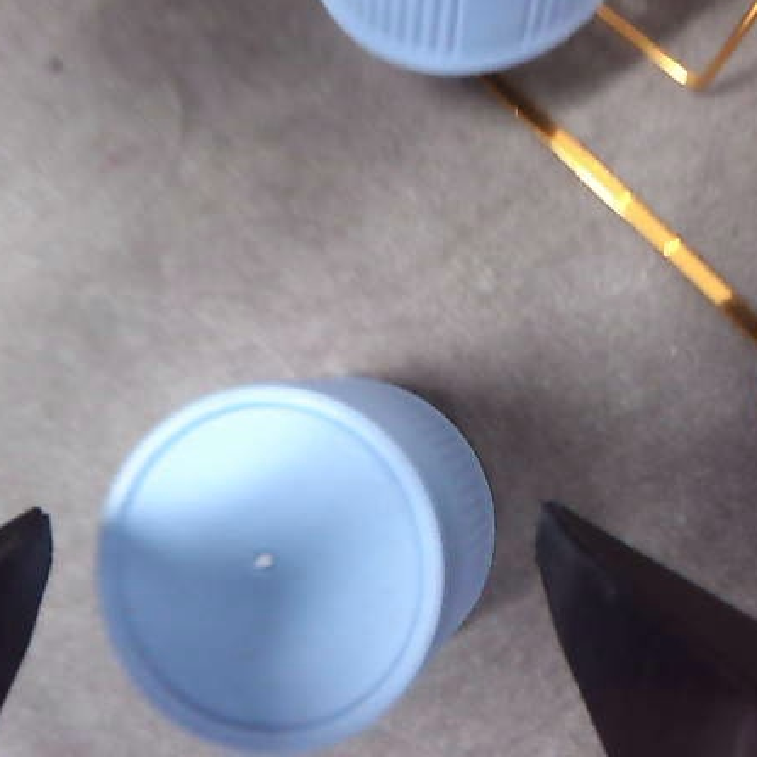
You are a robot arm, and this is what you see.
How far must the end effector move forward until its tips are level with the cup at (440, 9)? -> The cup at (440, 9) is 88 mm ahead.
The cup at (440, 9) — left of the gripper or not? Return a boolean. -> False
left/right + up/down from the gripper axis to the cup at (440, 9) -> Move the gripper 33 mm right and 81 mm up.
